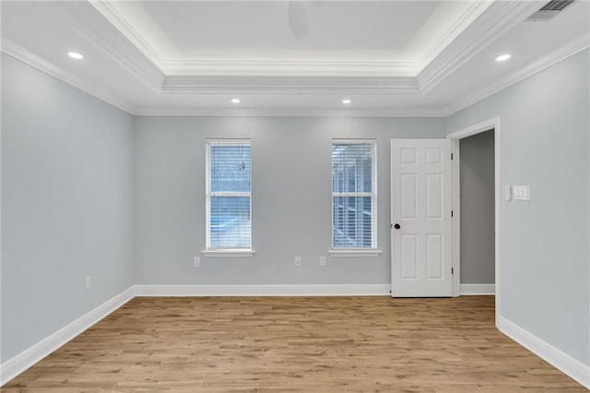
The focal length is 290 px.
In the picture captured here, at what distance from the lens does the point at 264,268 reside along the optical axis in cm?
404

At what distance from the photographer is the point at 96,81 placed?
3012 millimetres

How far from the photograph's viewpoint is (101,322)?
3195mm

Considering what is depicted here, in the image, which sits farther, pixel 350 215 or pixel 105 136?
pixel 350 215

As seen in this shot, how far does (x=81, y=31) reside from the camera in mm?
2115

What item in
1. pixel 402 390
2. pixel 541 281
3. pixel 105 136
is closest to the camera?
pixel 402 390

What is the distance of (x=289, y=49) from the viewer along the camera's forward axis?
10.0 feet

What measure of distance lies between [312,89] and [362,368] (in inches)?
110

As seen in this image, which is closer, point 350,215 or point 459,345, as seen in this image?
point 459,345

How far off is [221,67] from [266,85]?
560 mm

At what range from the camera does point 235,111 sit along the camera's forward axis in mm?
3975

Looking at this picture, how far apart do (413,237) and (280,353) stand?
233 centimetres

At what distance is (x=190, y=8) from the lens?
94.4 inches

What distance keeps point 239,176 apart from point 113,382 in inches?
102

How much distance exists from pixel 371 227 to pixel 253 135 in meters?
2.08

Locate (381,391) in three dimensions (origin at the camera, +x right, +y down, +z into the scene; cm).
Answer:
(61, 138, 208)

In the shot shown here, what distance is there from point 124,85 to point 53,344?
8.37 ft

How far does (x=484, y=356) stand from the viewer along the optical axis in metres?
2.54

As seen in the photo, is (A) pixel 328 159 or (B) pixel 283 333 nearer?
(B) pixel 283 333

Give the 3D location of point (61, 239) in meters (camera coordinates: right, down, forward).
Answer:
(-2.16, 0.40, 2.72)

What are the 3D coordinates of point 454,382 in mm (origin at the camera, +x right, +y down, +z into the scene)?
(1182, 1381, 2193)

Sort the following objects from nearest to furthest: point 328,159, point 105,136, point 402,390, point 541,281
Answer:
point 402,390, point 541,281, point 105,136, point 328,159

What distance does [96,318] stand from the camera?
319 centimetres
